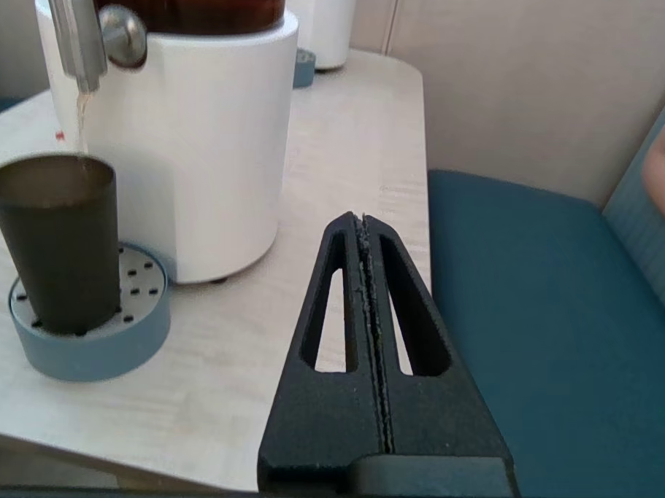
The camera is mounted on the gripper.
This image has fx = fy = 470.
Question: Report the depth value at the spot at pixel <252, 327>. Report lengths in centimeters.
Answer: 43.9

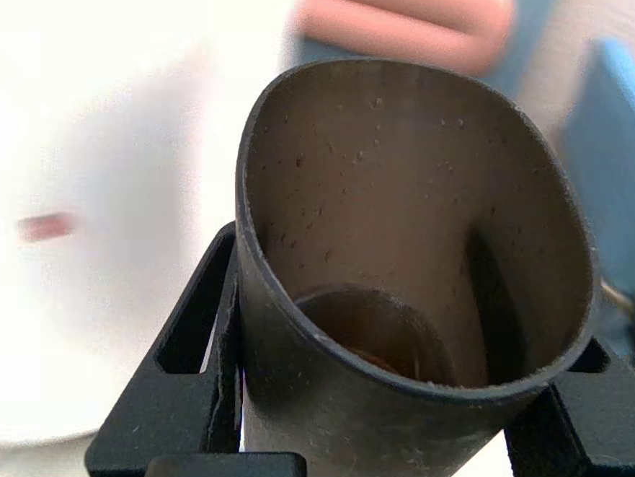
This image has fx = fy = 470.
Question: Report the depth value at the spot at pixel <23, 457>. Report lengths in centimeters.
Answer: 21.3

